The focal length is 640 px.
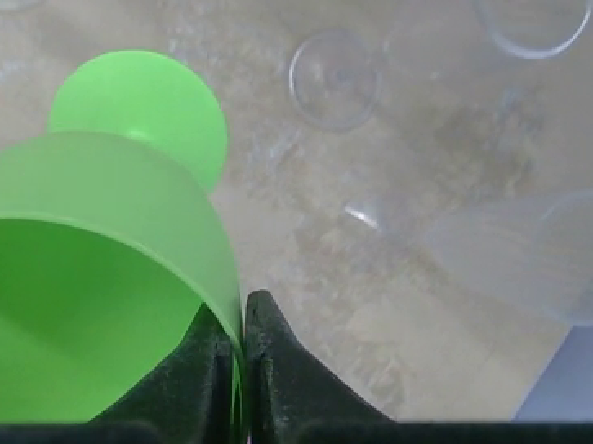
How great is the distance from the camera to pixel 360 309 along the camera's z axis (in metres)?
0.461

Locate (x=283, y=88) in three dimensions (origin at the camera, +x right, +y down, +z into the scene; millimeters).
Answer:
(-9, -90, 438)

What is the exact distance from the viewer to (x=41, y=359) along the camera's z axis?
165 millimetres

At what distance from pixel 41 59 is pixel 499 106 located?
1.066 ft

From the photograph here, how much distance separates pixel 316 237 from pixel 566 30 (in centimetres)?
22.8

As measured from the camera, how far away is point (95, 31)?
0.399 m

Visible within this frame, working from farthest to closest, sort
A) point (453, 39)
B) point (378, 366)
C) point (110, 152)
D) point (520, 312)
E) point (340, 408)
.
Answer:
1. point (520, 312)
2. point (378, 366)
3. point (453, 39)
4. point (110, 152)
5. point (340, 408)

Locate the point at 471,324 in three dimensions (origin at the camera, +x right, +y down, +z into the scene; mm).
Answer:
(129, 76, 489)

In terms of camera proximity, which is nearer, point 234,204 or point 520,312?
point 234,204

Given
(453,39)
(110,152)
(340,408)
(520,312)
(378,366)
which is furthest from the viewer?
(520,312)

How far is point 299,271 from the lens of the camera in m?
0.447

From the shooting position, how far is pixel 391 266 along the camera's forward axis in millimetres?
467

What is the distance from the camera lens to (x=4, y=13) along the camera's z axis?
38.2 cm

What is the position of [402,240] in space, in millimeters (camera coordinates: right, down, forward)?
(75, 14, 469)

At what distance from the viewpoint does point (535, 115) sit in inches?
19.61

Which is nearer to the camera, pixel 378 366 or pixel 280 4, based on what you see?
pixel 280 4

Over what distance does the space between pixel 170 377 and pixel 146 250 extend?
2.5cm

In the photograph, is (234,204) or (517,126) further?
(517,126)

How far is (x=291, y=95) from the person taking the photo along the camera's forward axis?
44.0 centimetres

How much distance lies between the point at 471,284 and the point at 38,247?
0.379m

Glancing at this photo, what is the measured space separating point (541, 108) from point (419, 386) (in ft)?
0.749

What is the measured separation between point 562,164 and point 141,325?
1.376ft

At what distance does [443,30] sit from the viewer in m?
0.429
